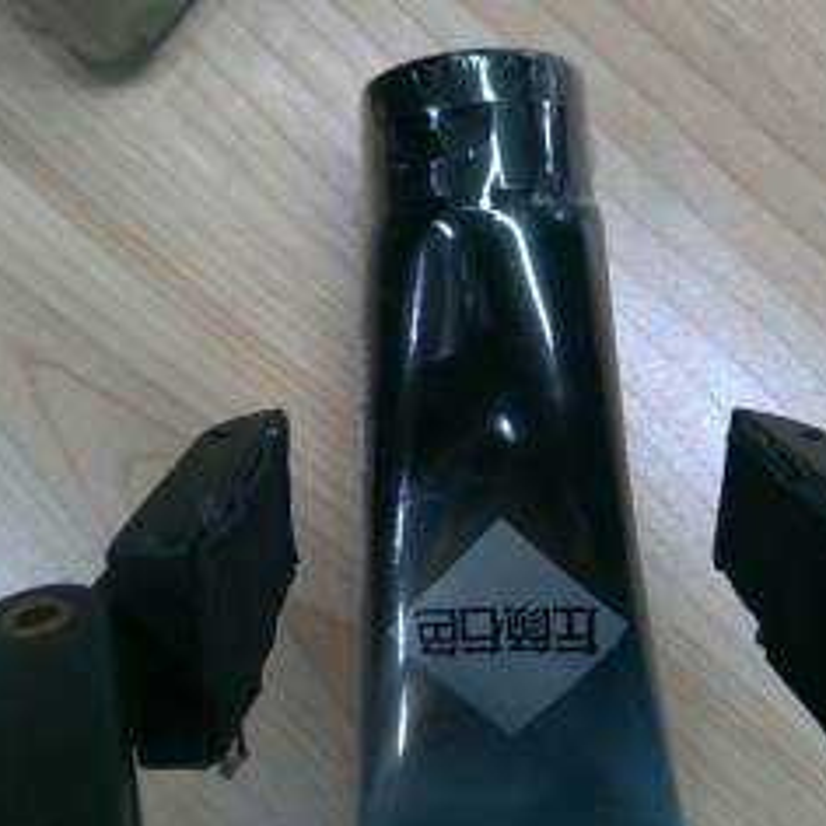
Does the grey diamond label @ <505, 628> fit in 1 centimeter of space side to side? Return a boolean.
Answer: False
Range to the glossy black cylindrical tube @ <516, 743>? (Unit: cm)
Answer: 10.8 centimeters
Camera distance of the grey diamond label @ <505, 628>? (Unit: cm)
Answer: 10.9 centimeters
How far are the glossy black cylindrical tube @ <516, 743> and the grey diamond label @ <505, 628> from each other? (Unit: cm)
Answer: 1.6 centimeters
